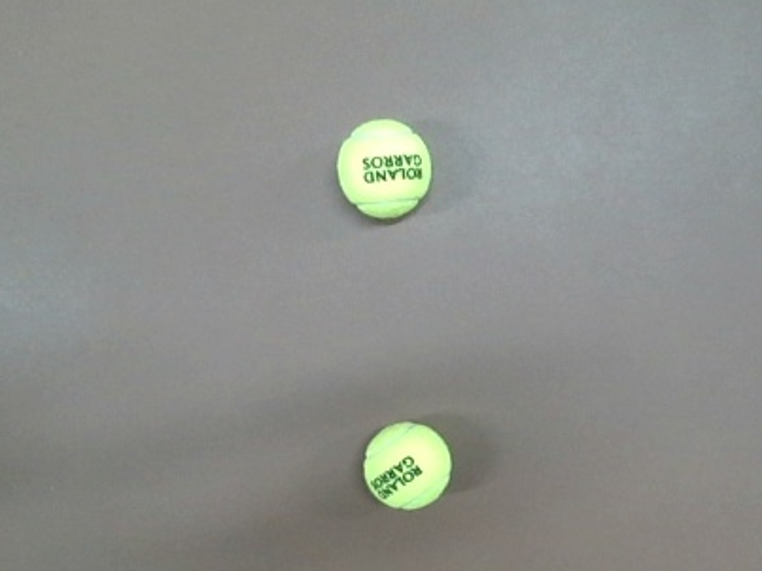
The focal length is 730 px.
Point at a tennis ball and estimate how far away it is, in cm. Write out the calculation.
Pixel: (384, 169)
Edge pixels: (350, 135), (418, 203)
Apparent size = sqrt((418 - 350)^2 + (203 - 135)^2) = 96 px
True size: about 6.6 cm
Depth = focal length * true size / apparent size = 730 * 6.6 / 96 = 50.2 cm
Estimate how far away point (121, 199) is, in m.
0.570
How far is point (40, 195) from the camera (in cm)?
57.0
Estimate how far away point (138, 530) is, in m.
0.621
